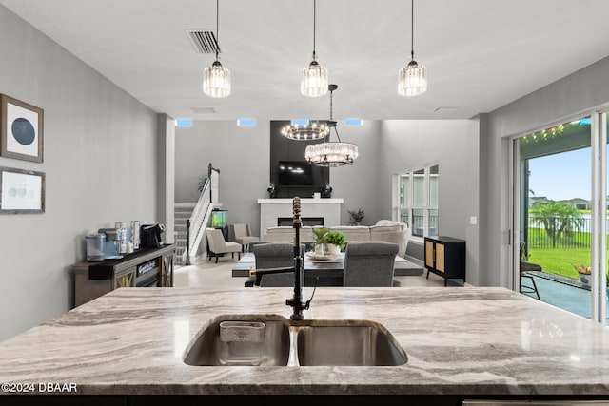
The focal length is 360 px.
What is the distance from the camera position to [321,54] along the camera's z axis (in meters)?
3.16

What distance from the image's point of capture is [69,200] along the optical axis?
316cm

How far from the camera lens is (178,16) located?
2531mm

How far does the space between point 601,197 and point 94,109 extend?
4.99 m

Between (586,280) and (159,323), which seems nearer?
(159,323)

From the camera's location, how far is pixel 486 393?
84 centimetres

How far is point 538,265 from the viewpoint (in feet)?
14.4

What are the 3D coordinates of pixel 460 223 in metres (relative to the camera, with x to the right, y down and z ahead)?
(2.61, 0.35, 6.03)

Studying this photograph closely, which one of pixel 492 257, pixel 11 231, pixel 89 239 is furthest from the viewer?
pixel 492 257

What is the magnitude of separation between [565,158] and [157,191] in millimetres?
5168

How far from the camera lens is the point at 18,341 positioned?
1.10m

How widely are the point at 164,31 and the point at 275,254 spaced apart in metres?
2.01

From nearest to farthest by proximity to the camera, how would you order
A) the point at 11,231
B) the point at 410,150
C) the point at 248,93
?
the point at 11,231 < the point at 248,93 < the point at 410,150

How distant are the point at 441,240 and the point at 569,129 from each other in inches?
100

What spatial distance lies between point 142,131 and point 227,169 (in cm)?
555

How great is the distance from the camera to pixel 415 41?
2898 mm

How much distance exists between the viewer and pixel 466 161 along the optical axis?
5750 mm

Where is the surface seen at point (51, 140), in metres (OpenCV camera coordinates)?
(-2.05, -0.51, 2.92)

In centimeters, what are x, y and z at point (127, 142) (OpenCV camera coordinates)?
(-212, -73, 430)

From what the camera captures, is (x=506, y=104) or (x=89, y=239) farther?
(x=506, y=104)

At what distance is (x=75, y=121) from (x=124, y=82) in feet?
2.93

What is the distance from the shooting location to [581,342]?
1.09m

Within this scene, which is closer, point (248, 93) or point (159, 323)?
point (159, 323)
